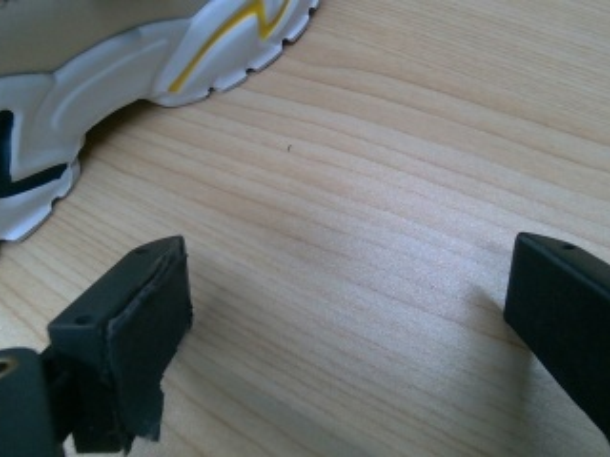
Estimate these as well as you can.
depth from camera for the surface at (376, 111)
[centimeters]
13.4
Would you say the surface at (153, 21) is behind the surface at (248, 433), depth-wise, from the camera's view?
yes
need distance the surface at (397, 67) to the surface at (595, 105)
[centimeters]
6.6
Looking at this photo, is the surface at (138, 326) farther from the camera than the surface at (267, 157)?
no
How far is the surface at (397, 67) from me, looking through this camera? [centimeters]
14.4
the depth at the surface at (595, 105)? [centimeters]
13.3
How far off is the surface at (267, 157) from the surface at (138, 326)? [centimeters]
7.3
